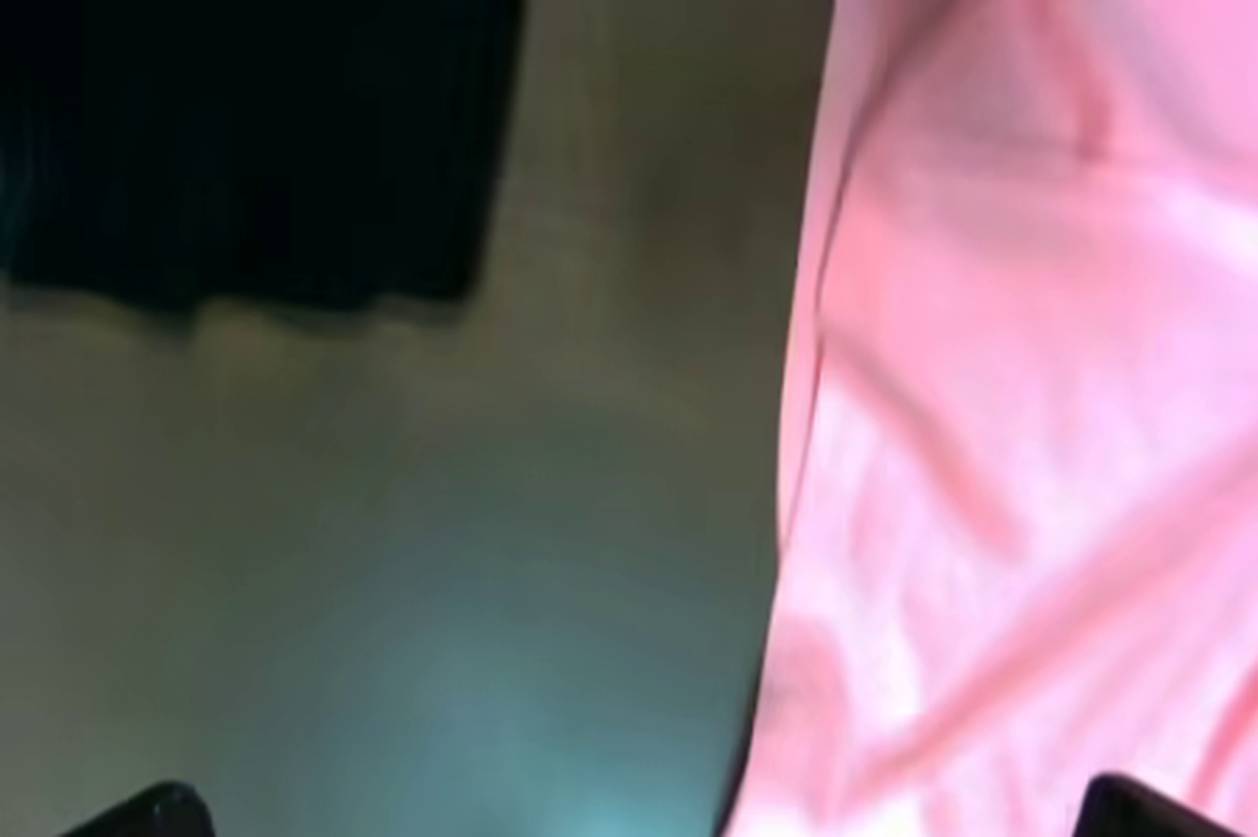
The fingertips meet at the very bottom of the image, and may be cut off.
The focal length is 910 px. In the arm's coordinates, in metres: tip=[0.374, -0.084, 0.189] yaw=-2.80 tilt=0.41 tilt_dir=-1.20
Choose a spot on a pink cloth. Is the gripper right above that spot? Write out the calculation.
Pink cloth: pixel (1150, 414)
Going straight down, the gripper lands at: (632, 580)
Gap right in the image ≈ 0.162 m
Gap up in the image ≈ 0.055 m
Image right, in the arm's axes = (cos(yaw), sin(yaw)) = (cos(-2.80), sin(-2.80)) = (-0.942, -0.335)
Image up, in the arm's axes = (-sin(yaw), cos(yaw)) = (0.335, -0.942)
Move = gap right · image right + gap up · image up = 0.162 · (-0.942, -0.335) + 0.055 · (0.335, -0.942) = (-0.134, -0.106) m
Goal = tip + move = (0.374, -0.084) + (-0.134, -0.106) = (0.240, -0.190) m
Length of the move = √((-0.134)² + (-0.106)²) = 0.171 m
Lined up (within 0.02 m)? 0.171 ≥ 0.02, so no
